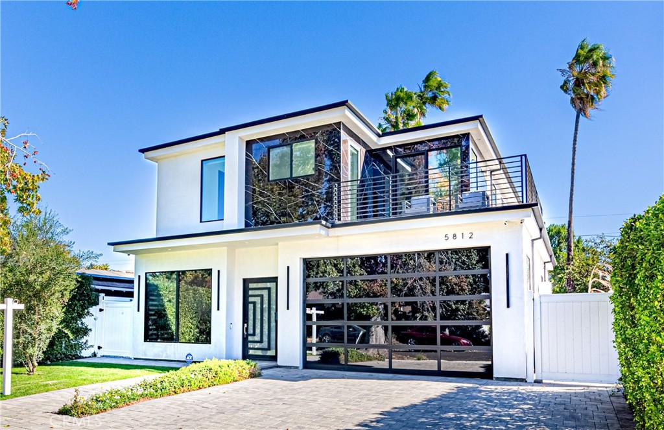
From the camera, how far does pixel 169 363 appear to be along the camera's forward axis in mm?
15844

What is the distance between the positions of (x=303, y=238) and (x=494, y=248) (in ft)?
16.1

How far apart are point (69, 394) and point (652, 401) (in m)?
9.76

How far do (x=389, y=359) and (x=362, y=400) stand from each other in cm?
369

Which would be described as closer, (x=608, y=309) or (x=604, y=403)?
(x=604, y=403)

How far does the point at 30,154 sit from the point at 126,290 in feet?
36.3

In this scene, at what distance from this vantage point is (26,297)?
13.8 meters

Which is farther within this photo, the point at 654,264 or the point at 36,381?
the point at 36,381

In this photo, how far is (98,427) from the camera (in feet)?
26.1

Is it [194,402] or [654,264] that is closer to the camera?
[654,264]

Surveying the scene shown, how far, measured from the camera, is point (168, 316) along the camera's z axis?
55.2 feet

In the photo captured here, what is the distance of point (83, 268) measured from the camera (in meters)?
17.2

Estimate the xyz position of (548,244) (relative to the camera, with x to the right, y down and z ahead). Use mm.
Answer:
(8207, 1132, 20656)

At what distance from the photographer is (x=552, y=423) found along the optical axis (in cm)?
785

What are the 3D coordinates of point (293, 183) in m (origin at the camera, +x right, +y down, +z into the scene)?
(-1.11, -0.89, 15.64)

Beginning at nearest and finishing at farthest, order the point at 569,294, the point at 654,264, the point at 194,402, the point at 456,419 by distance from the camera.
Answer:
the point at 654,264 → the point at 456,419 → the point at 194,402 → the point at 569,294

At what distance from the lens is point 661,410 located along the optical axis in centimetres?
521

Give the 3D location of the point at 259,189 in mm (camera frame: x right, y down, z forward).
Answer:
(-2167, -751, 16172)

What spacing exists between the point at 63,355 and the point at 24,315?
117 inches

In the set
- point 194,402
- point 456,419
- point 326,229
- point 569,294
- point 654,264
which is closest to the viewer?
point 654,264

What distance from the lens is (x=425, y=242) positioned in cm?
1322

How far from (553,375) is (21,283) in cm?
1285

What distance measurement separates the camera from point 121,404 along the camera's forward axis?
9.28 m
